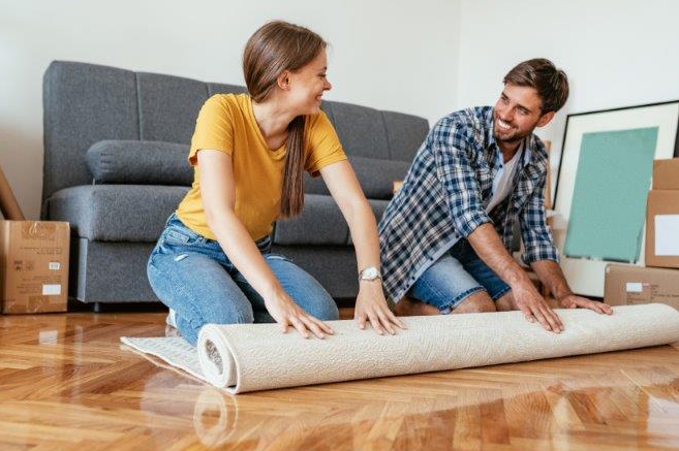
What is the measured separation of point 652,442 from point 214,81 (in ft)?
10.6

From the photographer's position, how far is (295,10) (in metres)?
4.23

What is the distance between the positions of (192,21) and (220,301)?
2579 millimetres

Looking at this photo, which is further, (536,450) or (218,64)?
(218,64)

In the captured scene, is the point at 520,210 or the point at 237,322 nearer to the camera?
the point at 237,322

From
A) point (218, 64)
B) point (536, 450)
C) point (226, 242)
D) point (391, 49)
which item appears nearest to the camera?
point (536, 450)

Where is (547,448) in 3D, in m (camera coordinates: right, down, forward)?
(0.31, 0.33, 1.09)

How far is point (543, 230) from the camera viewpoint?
7.48 feet

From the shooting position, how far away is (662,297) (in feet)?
9.15

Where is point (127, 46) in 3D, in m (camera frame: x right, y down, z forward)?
(-1.05, -0.88, 3.64)

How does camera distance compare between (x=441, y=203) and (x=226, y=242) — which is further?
(x=441, y=203)

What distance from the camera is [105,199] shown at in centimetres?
249

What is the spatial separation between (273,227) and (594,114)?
2.60 m

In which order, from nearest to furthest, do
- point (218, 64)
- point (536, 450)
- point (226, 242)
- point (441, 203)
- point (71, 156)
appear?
point (536, 450), point (226, 242), point (441, 203), point (71, 156), point (218, 64)

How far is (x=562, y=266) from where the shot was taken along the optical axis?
396cm

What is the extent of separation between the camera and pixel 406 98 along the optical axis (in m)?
4.70

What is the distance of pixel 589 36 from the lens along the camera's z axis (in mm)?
4084

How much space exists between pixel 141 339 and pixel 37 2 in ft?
7.03

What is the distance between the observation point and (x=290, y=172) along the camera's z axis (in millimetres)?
1763

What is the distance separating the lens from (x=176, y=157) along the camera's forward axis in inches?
106

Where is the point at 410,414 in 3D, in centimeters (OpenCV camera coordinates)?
(12, 32, 126)

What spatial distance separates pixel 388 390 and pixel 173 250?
0.70 m

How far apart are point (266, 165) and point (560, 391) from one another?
0.82m
